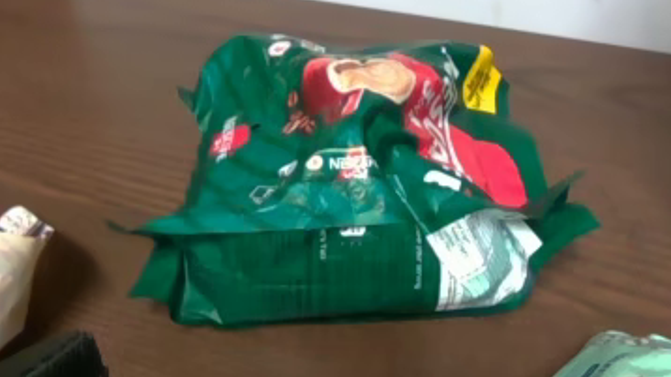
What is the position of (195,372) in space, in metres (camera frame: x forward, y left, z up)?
(0.294, 0.063, -0.084)

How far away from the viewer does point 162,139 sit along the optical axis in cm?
44.6

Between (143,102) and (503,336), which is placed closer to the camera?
(503,336)

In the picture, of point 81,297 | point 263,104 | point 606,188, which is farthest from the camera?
point 606,188

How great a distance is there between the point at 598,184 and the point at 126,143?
1.080 feet

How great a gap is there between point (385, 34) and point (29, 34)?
332mm

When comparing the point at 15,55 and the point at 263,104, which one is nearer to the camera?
the point at 263,104

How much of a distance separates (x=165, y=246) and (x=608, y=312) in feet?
0.75

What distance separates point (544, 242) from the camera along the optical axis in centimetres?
30.1

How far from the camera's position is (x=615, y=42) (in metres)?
0.57

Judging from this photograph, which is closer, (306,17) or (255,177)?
(255,177)

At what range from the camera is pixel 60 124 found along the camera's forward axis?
462 mm

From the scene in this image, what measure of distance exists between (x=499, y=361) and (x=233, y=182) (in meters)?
0.15

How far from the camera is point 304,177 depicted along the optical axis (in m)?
0.28

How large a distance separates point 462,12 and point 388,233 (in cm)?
40.1

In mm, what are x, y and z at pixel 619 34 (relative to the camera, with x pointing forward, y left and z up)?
(564, -279, 151)

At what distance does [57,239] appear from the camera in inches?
14.42

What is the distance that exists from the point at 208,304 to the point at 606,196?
26.2cm

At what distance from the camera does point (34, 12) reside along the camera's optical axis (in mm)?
625

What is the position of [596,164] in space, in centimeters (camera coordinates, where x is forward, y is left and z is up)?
(42.0, -18.8, 1.7)

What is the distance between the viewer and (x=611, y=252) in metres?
0.35

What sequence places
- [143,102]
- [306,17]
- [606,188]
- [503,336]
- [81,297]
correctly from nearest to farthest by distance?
[503,336], [81,297], [606,188], [143,102], [306,17]

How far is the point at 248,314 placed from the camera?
30.3cm
